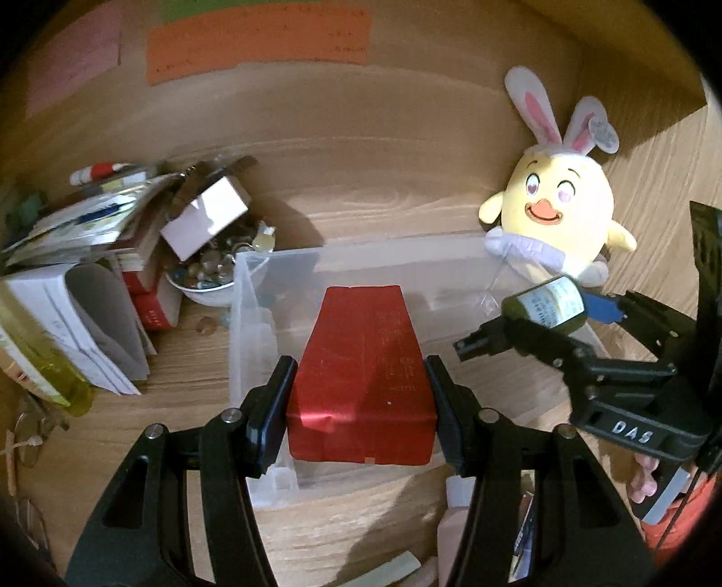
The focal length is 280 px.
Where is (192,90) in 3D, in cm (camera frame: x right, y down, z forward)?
(-15.0, -18.0, 16.3)

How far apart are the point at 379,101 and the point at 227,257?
207 mm

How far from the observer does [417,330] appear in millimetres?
251

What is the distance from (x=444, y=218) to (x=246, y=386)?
1.059 feet

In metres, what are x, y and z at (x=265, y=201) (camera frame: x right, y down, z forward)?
(-0.101, -0.095, 0.269)

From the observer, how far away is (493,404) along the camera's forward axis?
203 millimetres

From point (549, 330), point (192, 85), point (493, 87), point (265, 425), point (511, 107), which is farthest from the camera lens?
point (511, 107)

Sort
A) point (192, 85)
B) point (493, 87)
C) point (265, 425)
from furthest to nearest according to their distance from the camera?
point (493, 87)
point (192, 85)
point (265, 425)

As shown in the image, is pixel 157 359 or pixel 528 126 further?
pixel 528 126

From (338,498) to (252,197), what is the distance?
0.278 m

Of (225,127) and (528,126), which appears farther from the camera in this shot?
(528,126)

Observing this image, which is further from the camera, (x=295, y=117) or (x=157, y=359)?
(x=295, y=117)

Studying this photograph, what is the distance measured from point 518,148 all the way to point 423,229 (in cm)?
18.6

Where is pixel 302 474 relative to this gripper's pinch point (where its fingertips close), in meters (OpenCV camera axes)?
(-0.039, 0.087, 0.023)

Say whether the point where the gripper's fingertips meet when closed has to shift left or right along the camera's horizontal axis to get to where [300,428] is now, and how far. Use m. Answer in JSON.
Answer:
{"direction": "left", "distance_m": 0.020}

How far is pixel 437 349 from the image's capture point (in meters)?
0.238

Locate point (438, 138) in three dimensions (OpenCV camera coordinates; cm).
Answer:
(8.8, -17.5, 27.3)

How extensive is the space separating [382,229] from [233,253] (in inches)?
7.43

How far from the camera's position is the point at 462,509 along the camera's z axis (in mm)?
124

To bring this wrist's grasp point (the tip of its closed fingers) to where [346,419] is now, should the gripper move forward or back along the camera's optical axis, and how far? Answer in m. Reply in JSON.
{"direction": "back", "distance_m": 0.048}

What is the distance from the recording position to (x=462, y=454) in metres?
0.062

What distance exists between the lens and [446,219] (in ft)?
1.180

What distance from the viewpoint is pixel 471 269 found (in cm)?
26.2

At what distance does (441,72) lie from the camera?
0.703 feet

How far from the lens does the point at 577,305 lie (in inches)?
5.29

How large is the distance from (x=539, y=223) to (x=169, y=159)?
39.1 cm

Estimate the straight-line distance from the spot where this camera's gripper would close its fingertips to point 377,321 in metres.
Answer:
0.024
